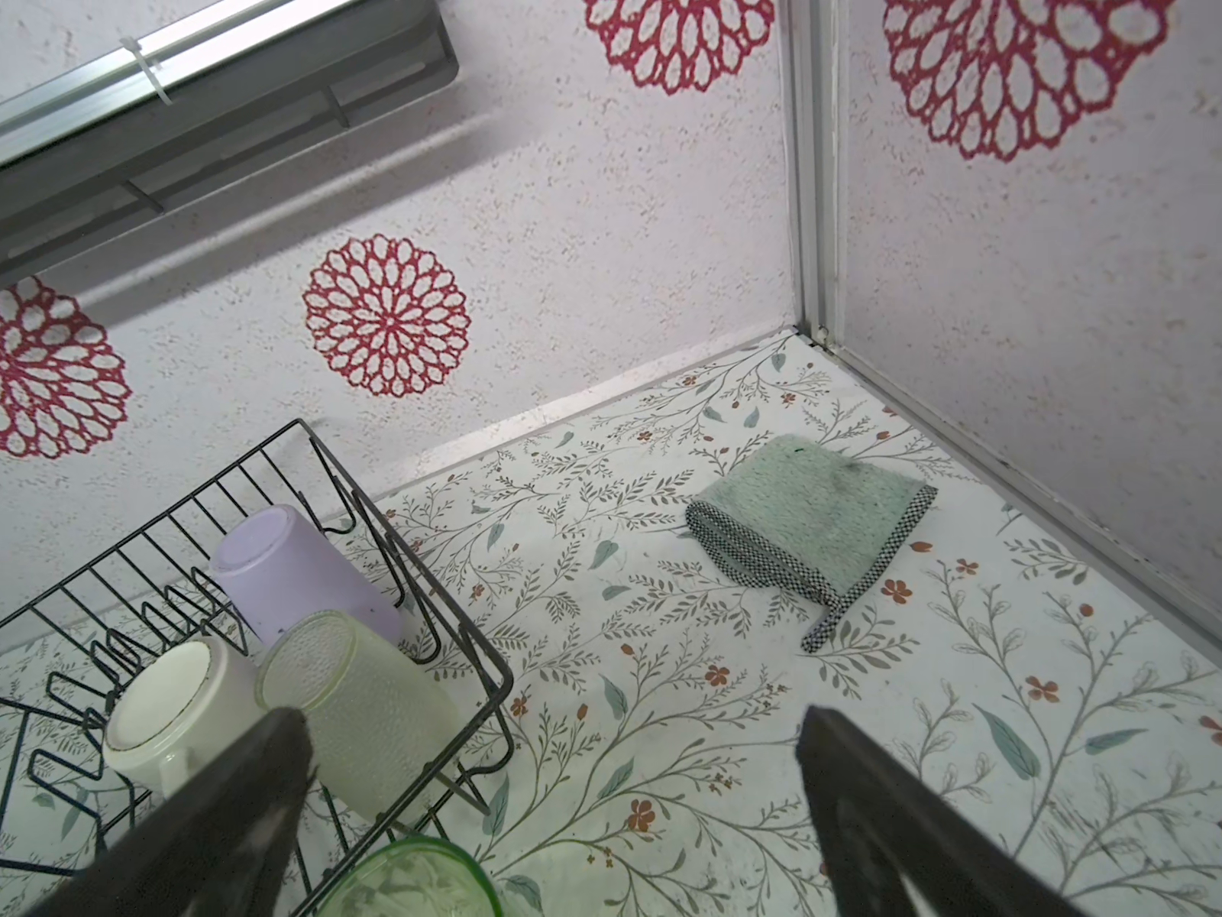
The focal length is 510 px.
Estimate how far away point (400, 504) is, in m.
0.592
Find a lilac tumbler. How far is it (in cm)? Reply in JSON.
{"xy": [296, 571], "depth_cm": 33.8}
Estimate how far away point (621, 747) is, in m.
0.321
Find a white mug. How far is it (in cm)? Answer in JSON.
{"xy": [178, 708], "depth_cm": 31.9}
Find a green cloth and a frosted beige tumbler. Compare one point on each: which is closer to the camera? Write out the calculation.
Green cloth: pixel (812, 517), depth ~ 37.6 cm
Frosted beige tumbler: pixel (361, 697), depth ~ 26.7 cm
Comparison: 26.7 < 37.6
Closer: frosted beige tumbler
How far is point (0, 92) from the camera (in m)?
0.399
